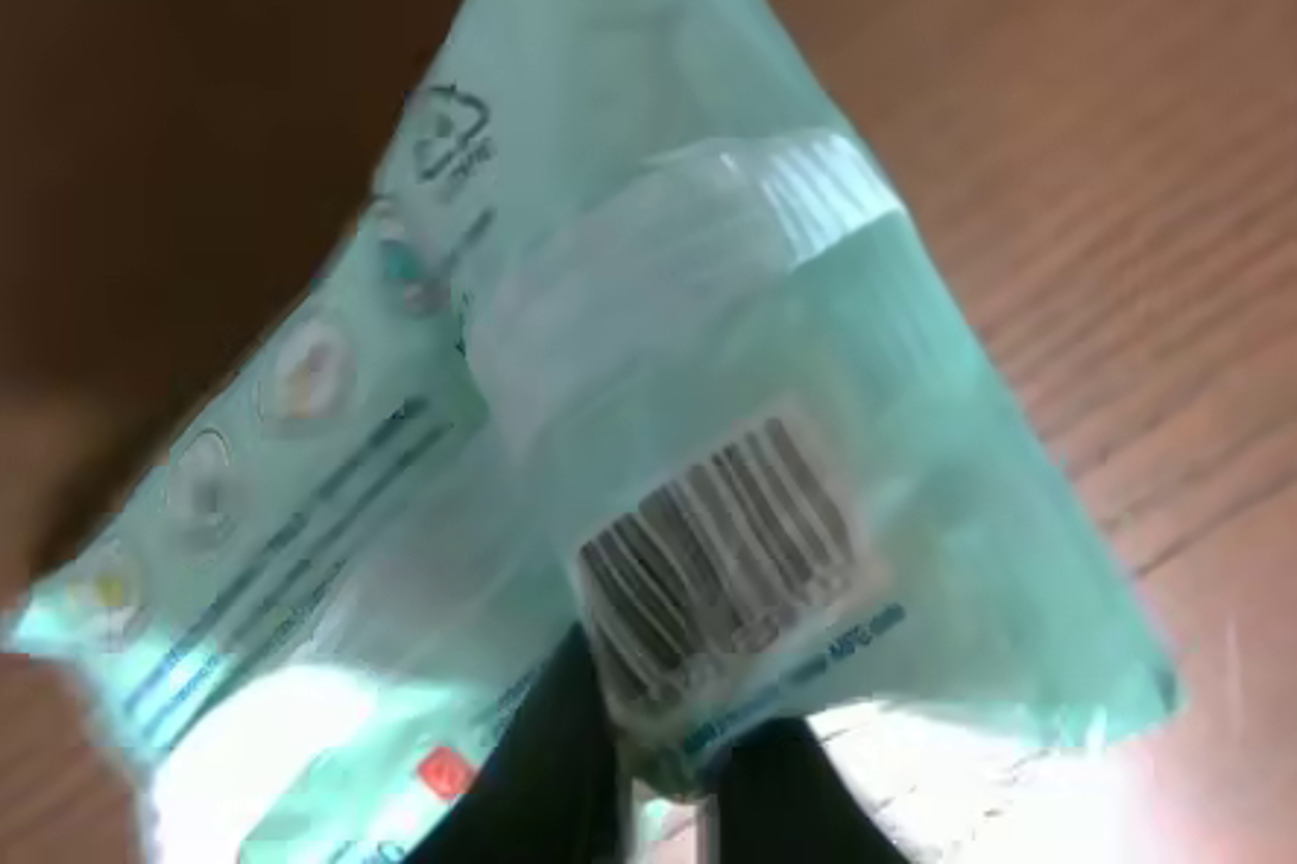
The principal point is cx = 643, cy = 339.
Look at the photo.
What is the camera-relative position of the pale green plastic packet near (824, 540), in cm, with the axes x forward, y right, z up?
(7.5, 1.4, -1.6)

Determine the 3D coordinates of the white barcode label in the camera frame, defined as x forward, y right, z up, and express them in cm.
(7.5, 0.5, -1.9)

Tell me the x, y and z of the pale green wipes pack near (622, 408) as seen from the camera, in cm, with x forward, y right, z up.
(7.8, -0.2, -0.6)

